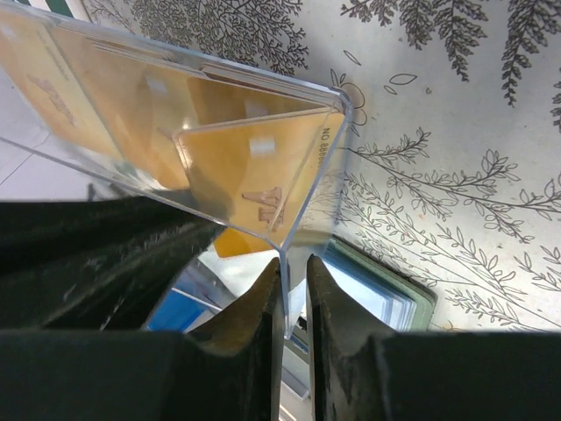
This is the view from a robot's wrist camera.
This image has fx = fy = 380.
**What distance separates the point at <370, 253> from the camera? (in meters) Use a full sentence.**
The z-distance from the camera to the point at <370, 253> is 0.192 meters.

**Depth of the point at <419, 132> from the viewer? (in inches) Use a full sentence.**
The distance between the lens and the point at <419, 132> is 4.7 inches.

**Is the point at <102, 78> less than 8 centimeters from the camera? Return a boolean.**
False

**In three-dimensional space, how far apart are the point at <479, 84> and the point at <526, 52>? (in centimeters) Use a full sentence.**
The direct distance between the point at <479, 84> and the point at <526, 52> works out to 1.4 centimeters.

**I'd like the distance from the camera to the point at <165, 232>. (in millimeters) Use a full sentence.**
From the viewpoint of this photo, the point at <165, 232> is 149 millimeters away.

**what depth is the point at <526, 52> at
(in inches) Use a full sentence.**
Measured from the camera, the point at <526, 52> is 3.2 inches away.

